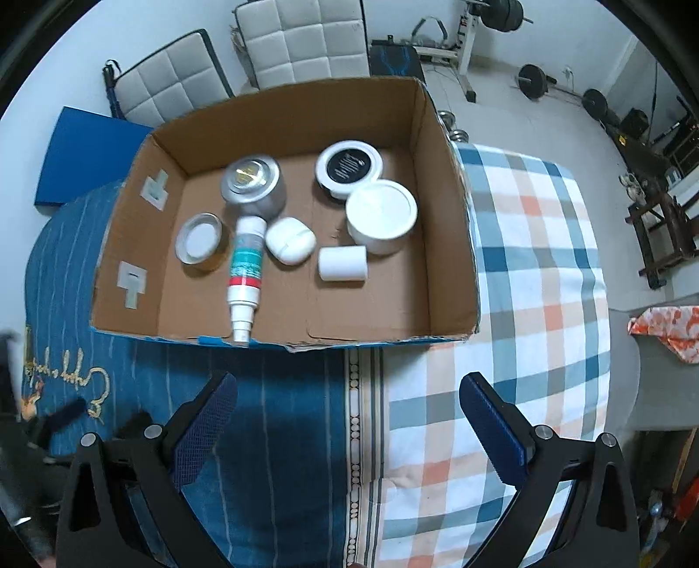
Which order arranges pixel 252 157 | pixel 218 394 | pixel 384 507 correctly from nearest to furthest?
pixel 218 394 → pixel 384 507 → pixel 252 157

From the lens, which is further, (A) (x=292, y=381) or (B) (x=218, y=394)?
(A) (x=292, y=381)

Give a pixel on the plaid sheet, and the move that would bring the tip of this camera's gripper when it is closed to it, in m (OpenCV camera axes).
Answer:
(524, 306), offset (0.187, -0.025, 0.115)

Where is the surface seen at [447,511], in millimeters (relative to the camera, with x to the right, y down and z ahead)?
(104, 227, 200)

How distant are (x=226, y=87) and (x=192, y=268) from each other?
703 mm

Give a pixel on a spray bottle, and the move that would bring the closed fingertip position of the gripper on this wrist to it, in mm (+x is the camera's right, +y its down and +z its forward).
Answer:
(246,271), offset (-101, -60, 118)

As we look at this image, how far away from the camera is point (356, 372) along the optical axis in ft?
0.794

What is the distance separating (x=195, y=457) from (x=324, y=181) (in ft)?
0.869

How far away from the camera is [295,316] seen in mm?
260

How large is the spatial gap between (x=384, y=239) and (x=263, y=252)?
0.128 metres

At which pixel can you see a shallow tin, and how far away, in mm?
(199, 238), 264 mm

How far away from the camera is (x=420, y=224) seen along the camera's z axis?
0.882 ft

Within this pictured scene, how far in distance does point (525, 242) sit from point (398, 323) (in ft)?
0.595

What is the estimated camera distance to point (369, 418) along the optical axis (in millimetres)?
232

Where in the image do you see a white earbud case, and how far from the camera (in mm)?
(291, 240), 259 mm

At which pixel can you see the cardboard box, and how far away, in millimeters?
(455, 218), 176 millimeters

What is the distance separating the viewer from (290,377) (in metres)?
0.244

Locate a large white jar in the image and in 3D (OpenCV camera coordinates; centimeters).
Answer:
(381, 216), at (3.0, -7.2, 23.7)

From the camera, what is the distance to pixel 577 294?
0.789 ft

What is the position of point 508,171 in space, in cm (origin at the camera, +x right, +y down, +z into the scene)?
(21.0, -16.3, 28.2)

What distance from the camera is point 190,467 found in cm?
6.0

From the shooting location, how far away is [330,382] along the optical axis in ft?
0.792
